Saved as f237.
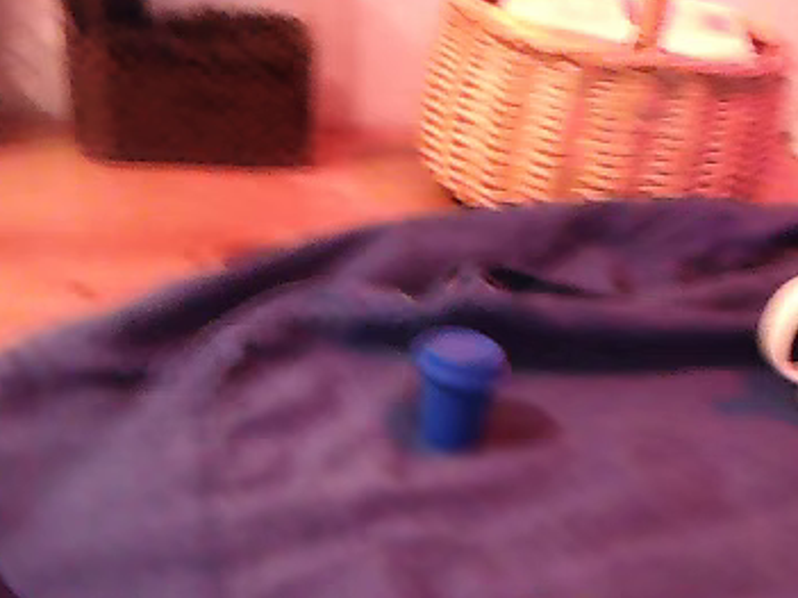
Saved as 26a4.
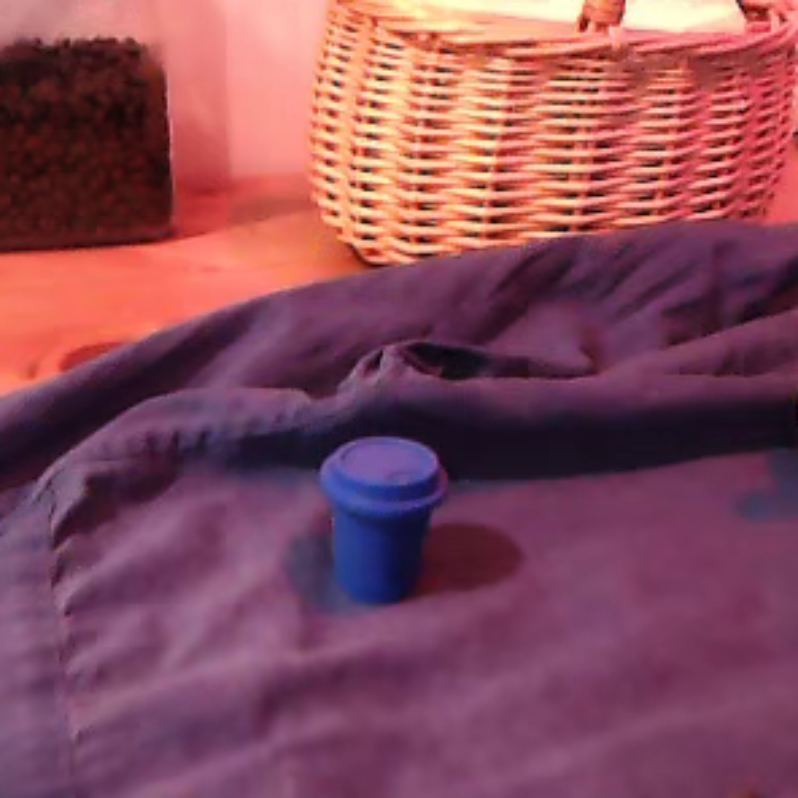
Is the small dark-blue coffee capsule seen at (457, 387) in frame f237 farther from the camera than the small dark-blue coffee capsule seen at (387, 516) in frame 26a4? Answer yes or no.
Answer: Yes.
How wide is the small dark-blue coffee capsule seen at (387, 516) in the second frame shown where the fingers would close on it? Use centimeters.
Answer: 2.9 centimeters.
